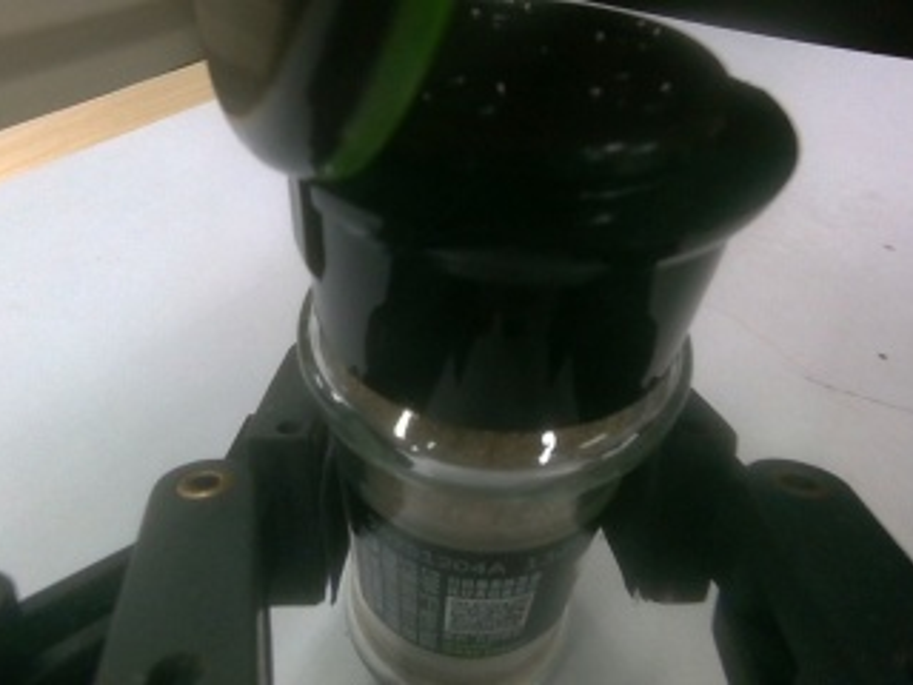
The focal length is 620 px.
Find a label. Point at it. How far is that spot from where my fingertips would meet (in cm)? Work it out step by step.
Where the fingertips would meet: at (458, 384), depth ≈ 11.4 cm
Label: at (469, 603), depth ≈ 7.0 cm
Forward = object depth − fingertip depth = 7.0 − 11.4 = -4.4 cm
Right of the fingertips ≈ -0.2 cm
Down from the fingertips ≈ 2.2 cm
Total distance = √(forward² + right² + down²) = √((-4.4)² + (-0.2)² + 2.2²) = 4.9 cm
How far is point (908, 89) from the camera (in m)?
0.322
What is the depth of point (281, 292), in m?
0.196
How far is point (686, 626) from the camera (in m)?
0.121
